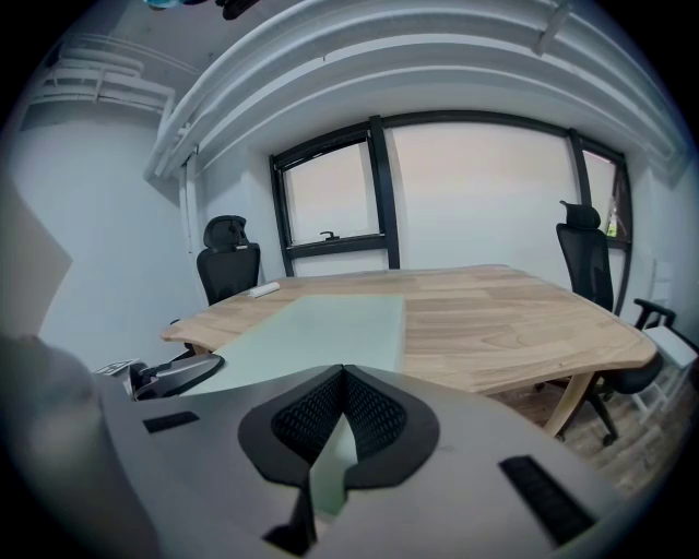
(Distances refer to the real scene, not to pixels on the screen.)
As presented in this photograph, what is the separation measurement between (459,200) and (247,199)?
4.652ft

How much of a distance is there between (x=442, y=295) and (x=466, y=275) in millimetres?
237

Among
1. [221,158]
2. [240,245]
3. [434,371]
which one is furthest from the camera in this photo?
[221,158]

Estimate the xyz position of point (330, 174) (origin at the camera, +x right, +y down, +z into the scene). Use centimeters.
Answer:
(-14.1, -77.8, 106.9)

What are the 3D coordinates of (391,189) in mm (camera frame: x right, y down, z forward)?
(253, -562, 914)

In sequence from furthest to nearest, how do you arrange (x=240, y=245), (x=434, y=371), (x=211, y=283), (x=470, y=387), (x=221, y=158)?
(x=221, y=158), (x=240, y=245), (x=211, y=283), (x=434, y=371), (x=470, y=387)

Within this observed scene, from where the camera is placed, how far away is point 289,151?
1.06 metres

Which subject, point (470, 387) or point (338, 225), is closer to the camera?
point (470, 387)

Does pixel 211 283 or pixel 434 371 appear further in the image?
pixel 211 283

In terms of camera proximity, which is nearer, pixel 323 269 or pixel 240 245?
pixel 240 245

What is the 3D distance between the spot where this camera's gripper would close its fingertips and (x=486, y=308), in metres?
0.36

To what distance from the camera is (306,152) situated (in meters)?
1.03

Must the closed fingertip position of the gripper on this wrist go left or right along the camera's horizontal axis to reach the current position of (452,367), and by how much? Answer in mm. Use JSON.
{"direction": "right", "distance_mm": 141}

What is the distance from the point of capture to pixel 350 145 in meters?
0.95

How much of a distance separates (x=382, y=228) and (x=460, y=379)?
0.99 m

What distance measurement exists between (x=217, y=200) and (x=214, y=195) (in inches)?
3.00

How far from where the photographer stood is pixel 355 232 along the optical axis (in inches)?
44.70

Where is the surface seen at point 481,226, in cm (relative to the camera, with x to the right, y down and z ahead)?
(83.9, -35.4, 86.8)

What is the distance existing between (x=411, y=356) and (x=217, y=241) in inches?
37.65

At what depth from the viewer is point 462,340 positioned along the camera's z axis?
227mm

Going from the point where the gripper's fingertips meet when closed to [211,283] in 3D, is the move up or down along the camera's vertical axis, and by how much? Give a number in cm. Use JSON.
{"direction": "up", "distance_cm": 4.5}

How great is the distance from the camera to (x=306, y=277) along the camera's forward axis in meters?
0.90

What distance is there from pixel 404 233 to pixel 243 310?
994mm

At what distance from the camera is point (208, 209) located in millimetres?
1177

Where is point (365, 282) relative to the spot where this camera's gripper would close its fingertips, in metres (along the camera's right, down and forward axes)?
(0.068, -0.051, 0.541)

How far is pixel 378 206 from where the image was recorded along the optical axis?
1004 mm

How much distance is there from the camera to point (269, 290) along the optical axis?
0.68 metres
